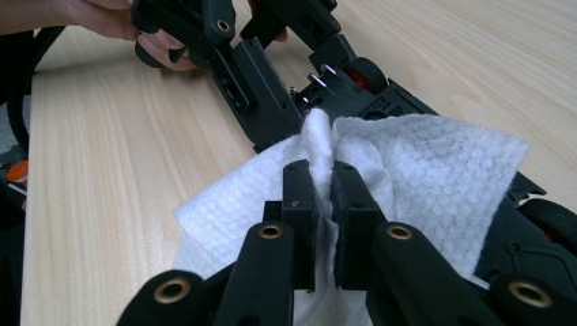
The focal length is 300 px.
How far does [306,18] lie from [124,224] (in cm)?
14.6

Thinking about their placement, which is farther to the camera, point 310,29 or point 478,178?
point 310,29

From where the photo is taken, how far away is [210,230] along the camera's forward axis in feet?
0.341

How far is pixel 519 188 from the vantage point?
81mm

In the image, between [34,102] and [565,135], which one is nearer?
[565,135]

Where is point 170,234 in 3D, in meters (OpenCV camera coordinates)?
(-0.058, 0.035, 0.146)

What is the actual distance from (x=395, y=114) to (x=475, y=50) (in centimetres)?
12.6

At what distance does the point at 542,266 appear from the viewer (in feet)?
0.262

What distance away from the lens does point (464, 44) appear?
0.676 feet

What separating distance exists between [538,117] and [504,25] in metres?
0.093

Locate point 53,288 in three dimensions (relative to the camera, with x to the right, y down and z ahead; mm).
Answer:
(-109, 59, 136)

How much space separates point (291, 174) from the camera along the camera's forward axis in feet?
0.283

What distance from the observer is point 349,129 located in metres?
0.096

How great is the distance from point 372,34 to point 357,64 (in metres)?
0.109

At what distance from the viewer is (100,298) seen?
0.430ft

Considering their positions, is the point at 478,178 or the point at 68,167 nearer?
the point at 478,178

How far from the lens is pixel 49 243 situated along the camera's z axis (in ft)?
0.492
